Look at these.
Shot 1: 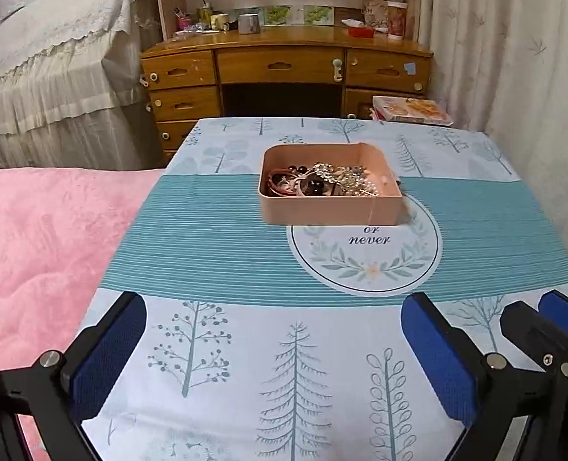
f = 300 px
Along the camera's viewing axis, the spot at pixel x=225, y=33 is 1159 mm out.
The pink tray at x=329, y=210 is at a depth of 370 mm.
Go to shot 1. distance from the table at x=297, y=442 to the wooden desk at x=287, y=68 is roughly 1138 mm
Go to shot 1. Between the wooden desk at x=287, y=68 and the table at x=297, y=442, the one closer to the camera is the table.
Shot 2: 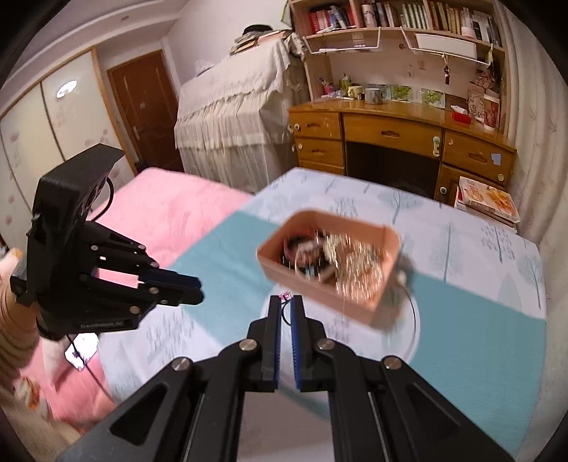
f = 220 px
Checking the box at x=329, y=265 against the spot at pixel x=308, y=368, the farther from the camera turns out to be the box at x=329, y=265.
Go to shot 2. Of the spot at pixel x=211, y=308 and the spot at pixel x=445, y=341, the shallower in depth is the spot at pixel x=445, y=341.
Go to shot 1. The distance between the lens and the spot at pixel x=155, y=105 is 1177 mm.
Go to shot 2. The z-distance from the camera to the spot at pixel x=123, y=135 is 2151 mm.
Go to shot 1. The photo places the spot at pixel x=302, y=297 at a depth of 315 mm.
